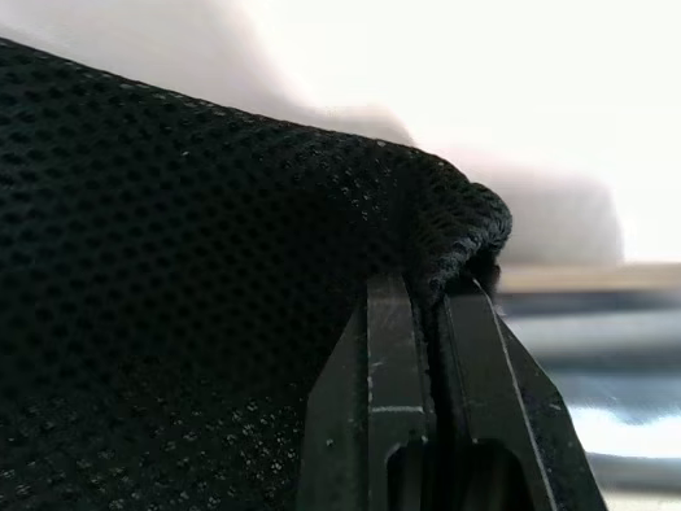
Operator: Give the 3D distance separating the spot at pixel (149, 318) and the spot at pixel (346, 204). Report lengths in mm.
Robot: 46
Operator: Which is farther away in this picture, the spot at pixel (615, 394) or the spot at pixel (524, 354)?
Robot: spot at pixel (615, 394)
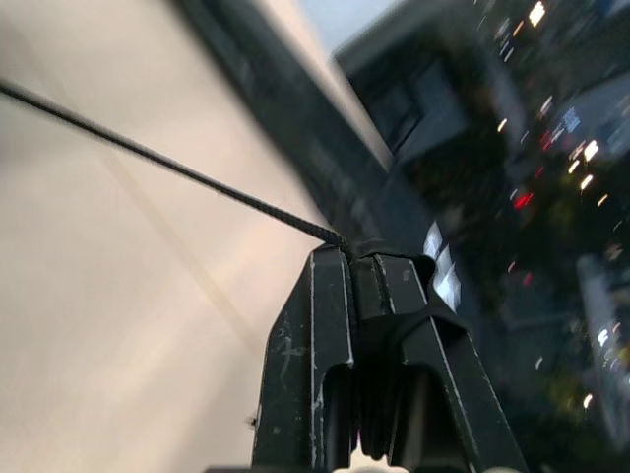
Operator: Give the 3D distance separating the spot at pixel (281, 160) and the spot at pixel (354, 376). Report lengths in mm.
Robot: 384
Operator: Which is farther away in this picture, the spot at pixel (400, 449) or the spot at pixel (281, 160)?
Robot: spot at pixel (281, 160)
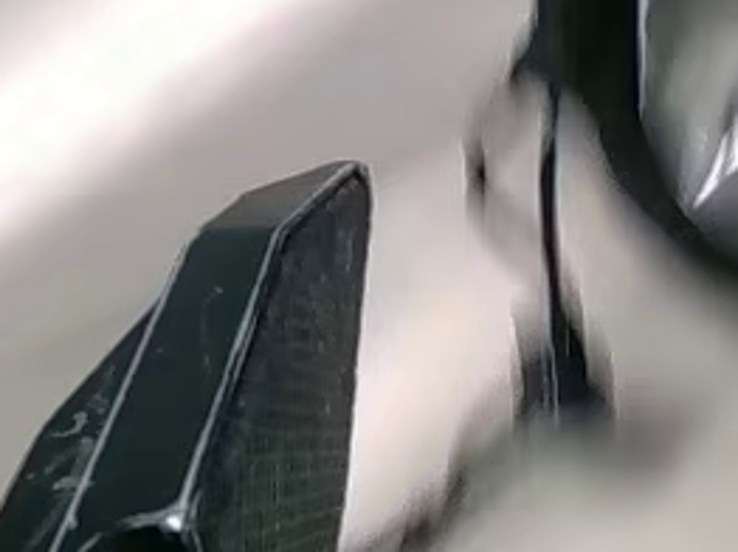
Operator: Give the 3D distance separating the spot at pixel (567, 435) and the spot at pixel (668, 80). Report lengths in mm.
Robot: 74
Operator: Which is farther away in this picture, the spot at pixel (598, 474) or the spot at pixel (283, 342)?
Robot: spot at pixel (598, 474)
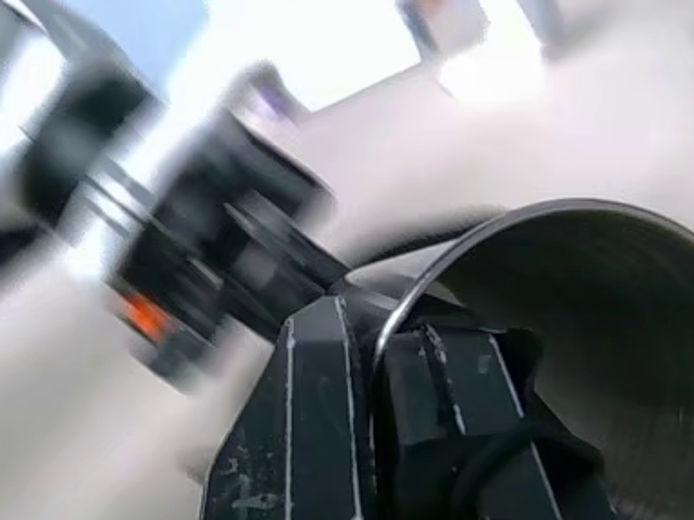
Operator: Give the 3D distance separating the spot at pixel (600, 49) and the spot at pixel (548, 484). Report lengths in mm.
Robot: 409
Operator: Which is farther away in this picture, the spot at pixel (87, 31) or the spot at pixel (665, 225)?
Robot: spot at pixel (87, 31)
